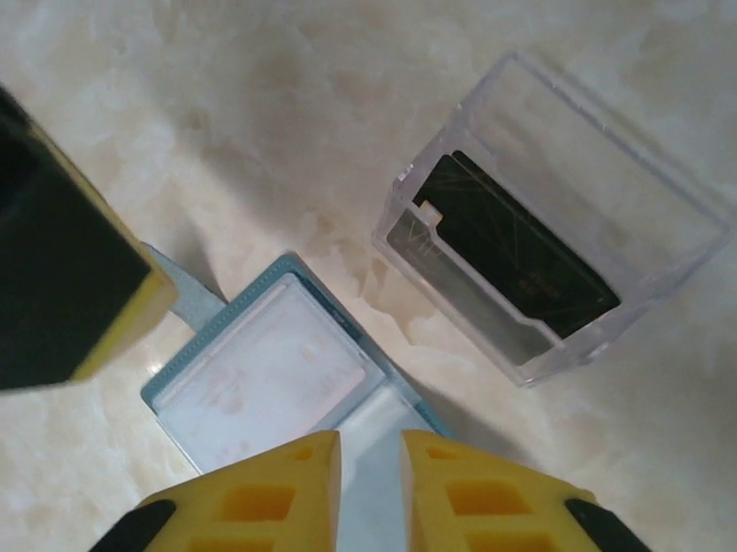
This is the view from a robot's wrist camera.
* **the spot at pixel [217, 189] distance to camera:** 0.243 meters
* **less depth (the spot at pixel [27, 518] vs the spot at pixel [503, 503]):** the spot at pixel [503, 503]
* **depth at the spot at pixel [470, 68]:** 0.236 meters
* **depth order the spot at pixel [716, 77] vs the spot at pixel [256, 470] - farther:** the spot at pixel [716, 77]
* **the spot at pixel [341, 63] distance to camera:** 0.244 meters
